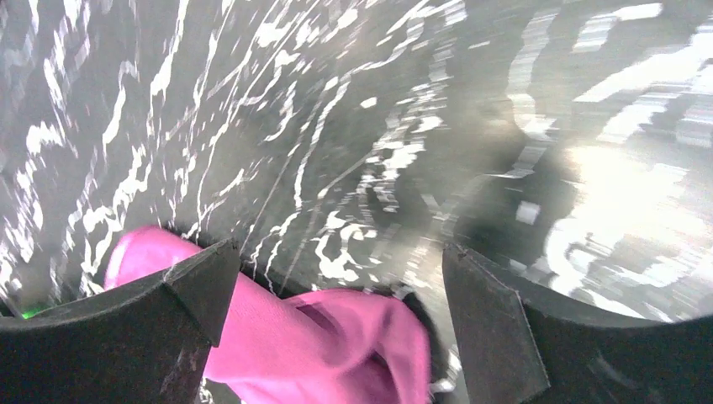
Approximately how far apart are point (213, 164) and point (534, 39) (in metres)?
0.213

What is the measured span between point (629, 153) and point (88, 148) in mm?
394

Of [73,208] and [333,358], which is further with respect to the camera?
[73,208]

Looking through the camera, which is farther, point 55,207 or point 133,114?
point 55,207

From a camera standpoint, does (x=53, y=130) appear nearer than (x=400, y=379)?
No

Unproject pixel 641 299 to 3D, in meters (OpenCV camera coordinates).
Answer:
(0.131, 0.043, 0.166)

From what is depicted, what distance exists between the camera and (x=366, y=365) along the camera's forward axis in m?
0.203

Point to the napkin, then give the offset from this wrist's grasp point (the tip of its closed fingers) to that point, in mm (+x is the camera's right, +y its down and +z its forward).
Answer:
[319, 337], offset (-14, 59, 62)

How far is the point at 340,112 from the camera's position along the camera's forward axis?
0.216 meters

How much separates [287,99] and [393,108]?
0.230 ft

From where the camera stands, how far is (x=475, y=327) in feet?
0.360

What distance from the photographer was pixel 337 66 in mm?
212

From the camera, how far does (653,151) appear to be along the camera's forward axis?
0.157 m

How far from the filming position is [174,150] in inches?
10.88

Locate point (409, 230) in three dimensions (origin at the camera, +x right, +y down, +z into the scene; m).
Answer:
(0.030, 0.014, 0.208)

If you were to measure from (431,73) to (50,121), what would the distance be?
0.361 meters

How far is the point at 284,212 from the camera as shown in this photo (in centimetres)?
24.2

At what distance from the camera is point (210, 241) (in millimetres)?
274
